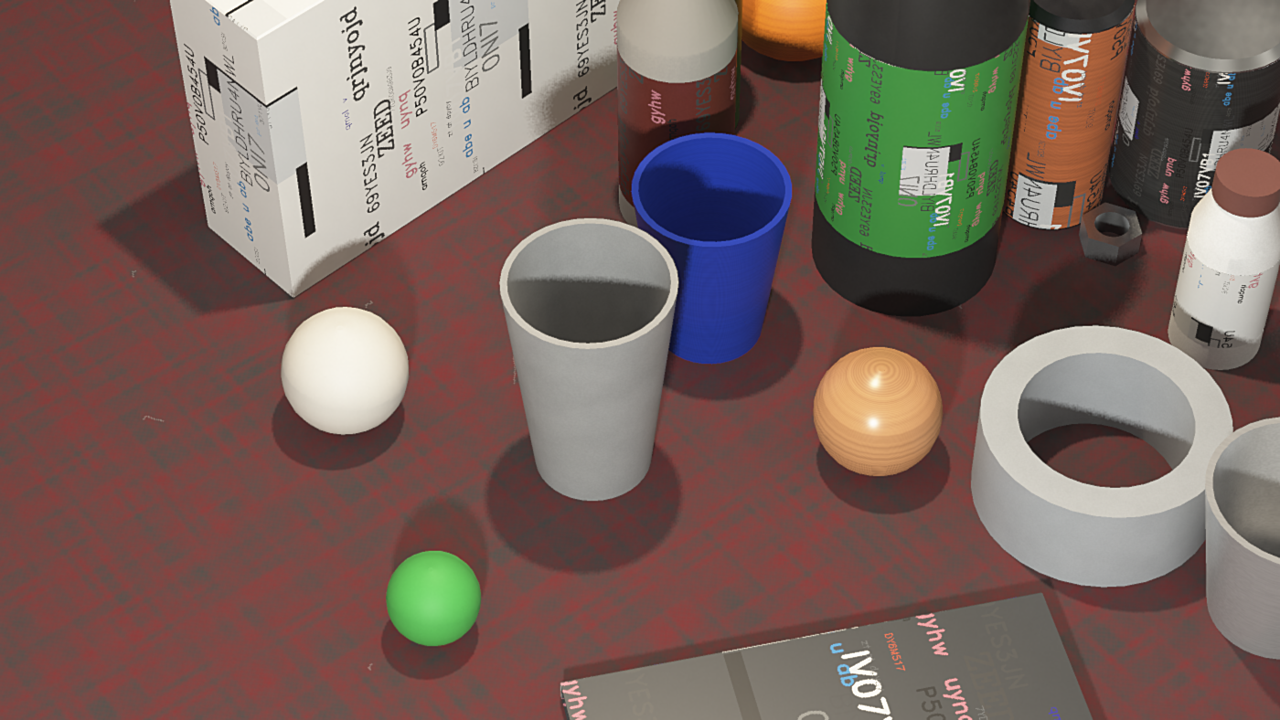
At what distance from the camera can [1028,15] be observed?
1214 millimetres

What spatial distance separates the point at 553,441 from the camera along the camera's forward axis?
1.209 metres

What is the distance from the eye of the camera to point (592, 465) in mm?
1216

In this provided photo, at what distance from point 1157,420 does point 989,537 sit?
0.309 ft

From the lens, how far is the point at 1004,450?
1194mm

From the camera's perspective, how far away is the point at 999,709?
115.2cm

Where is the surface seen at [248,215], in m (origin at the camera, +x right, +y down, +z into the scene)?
(-0.182, -0.067, 1.306)

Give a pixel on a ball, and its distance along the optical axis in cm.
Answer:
[433,598], 115.9 cm

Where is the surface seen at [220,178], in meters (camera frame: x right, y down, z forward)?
(-0.195, -0.084, 1.307)

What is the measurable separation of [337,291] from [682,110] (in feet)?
0.611

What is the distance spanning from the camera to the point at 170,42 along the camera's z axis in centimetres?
143.7

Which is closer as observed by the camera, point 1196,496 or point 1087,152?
point 1196,496

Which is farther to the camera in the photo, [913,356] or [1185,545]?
[913,356]

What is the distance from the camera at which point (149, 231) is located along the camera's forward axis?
1349 mm

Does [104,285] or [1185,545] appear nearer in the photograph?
[1185,545]

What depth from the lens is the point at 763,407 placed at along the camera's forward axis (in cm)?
127.4

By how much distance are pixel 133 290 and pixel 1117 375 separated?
459mm

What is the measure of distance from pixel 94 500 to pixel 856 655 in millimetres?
343
